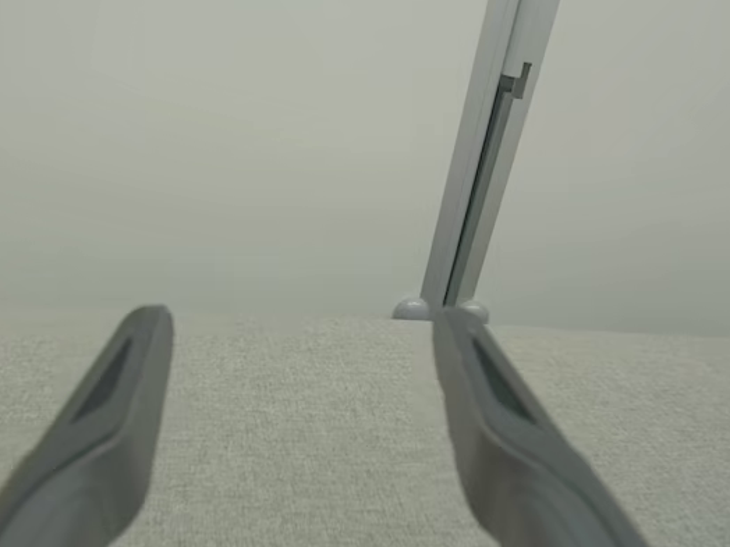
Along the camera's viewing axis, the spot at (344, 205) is seven hundred millimetres out.
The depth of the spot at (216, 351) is three hundred seventy-three millimetres.
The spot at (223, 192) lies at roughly six hundred seventy millimetres from the camera.
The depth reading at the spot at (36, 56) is five hundred eighty-seven millimetres.
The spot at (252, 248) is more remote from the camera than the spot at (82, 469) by six hundred twenty-eight millimetres.
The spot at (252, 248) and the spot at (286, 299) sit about sixty-eight millimetres from each other.
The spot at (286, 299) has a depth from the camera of seven hundred twenty-seven millimetres.
